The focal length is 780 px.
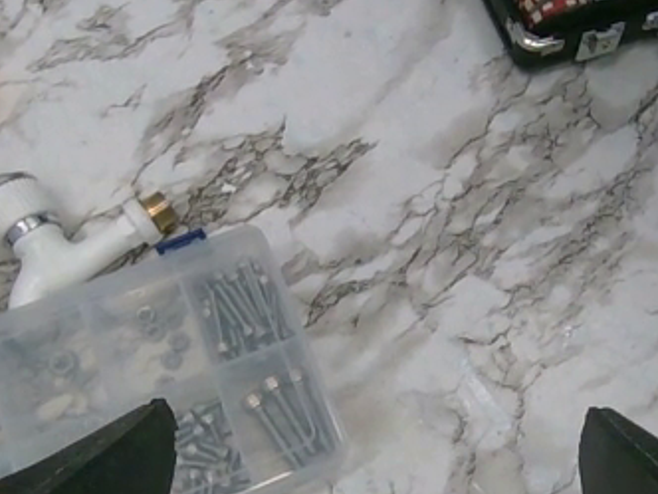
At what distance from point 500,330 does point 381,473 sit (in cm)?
10.5

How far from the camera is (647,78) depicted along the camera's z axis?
19.41 inches

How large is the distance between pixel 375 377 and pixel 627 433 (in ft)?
1.01

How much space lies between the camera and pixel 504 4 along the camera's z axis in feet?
1.58

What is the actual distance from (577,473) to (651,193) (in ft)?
0.58

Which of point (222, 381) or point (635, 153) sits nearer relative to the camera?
point (222, 381)

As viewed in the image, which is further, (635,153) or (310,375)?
(635,153)

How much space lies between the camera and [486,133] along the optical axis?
48.3cm

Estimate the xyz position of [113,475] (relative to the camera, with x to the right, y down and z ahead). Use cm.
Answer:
(-3.3, 3.6, 12.2)

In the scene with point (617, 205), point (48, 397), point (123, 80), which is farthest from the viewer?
point (123, 80)

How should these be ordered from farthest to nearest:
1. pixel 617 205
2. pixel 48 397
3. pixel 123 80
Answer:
pixel 123 80
pixel 617 205
pixel 48 397

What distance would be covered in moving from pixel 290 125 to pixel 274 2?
9.3 cm

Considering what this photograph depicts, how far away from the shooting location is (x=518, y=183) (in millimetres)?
468

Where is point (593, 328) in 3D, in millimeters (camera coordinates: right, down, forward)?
(151, 46, 429)

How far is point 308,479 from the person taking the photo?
1.267 feet

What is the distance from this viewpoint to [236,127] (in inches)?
19.40

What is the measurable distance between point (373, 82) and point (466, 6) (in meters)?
0.09

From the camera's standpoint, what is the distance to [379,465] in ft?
1.33

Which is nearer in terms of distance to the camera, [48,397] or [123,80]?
[48,397]

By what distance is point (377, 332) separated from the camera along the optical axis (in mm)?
435

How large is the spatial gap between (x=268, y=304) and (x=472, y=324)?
11.7 cm

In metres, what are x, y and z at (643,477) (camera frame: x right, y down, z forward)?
(0.045, 0.033, 0.105)

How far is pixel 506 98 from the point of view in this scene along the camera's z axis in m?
0.49
